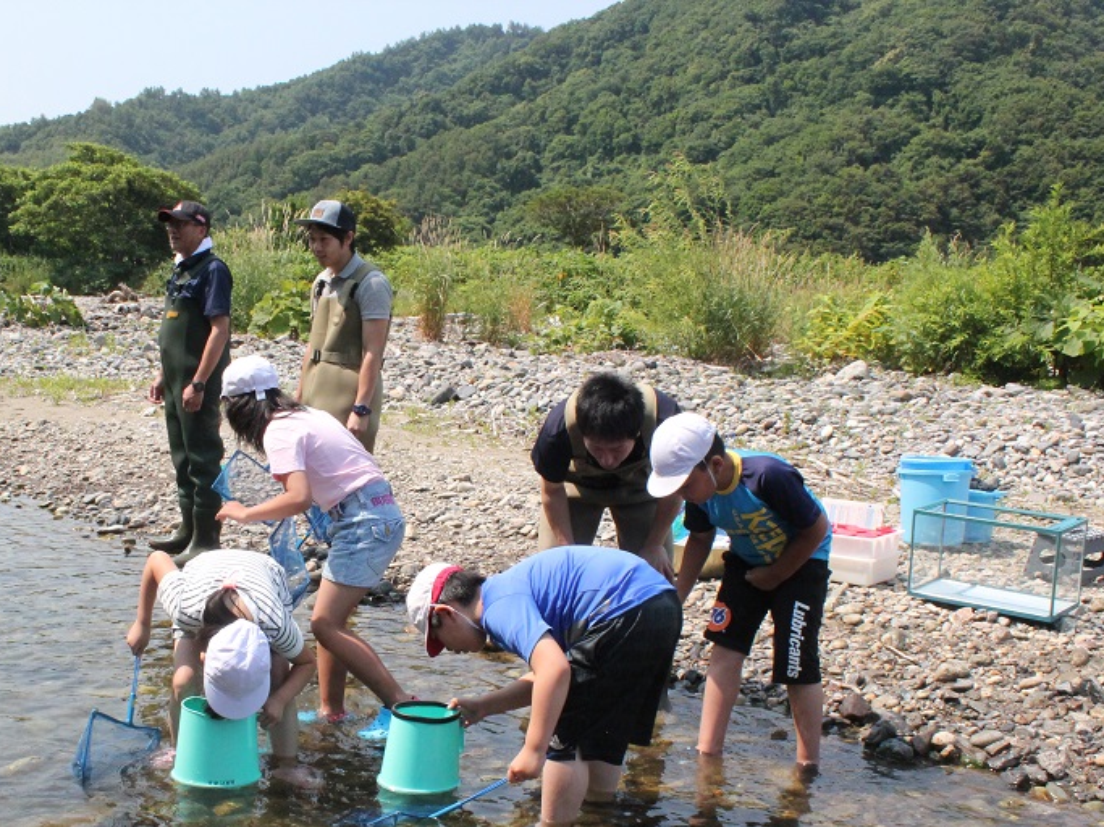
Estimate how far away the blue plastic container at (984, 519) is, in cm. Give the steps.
Opposite edges: (984, 490), (984, 543)
Real size: about 31.5 cm
Size in pixels = 543 - 490 = 53 px
Focal length: about 1230 px
Distance = focal length * real size / size in pixels = 1230 * 31.5 / 53 = 731.0 cm
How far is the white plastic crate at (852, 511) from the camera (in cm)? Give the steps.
Opposite edges: (824, 510), (883, 518)
Real size: about 34.4 cm
Size in pixels = sqrt((883 - 824)^2 + (518 - 510)^2) = 60 px
Distance = focal length * real size / size in pixels = 1230 * 34.4 / 60 = 705.2 cm
